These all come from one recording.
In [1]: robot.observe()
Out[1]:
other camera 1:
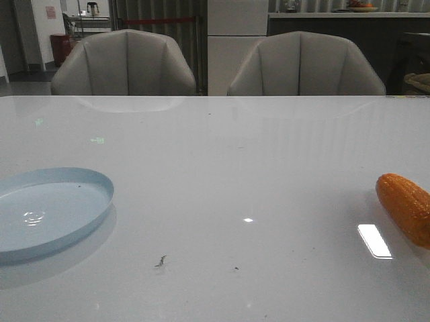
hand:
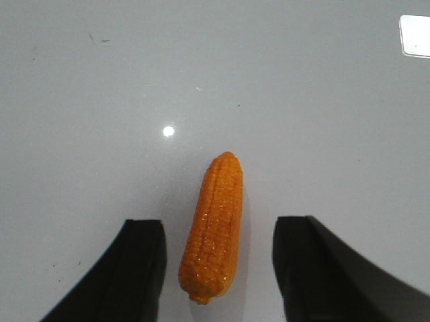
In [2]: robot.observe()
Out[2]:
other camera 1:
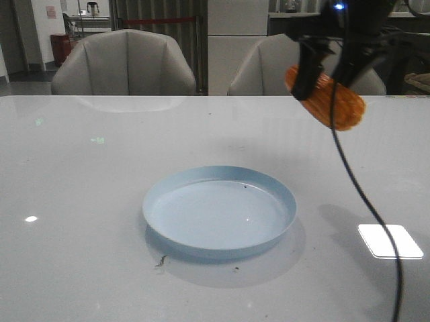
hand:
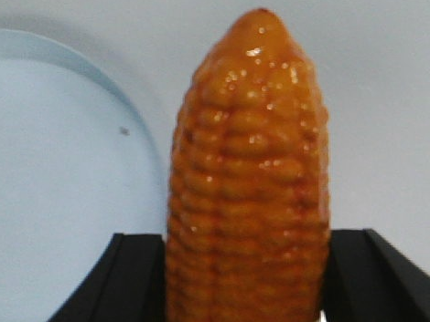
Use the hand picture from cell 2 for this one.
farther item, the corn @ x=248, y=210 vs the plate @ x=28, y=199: the plate
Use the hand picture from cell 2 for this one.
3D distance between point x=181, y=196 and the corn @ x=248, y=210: 1.6 cm
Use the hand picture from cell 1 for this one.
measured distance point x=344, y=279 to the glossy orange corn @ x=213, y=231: 19.2 cm
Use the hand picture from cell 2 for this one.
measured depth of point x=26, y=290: 27.4 cm
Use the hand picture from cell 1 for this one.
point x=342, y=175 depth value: 34.2 cm
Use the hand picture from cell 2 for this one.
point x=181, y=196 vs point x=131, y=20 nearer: point x=181, y=196
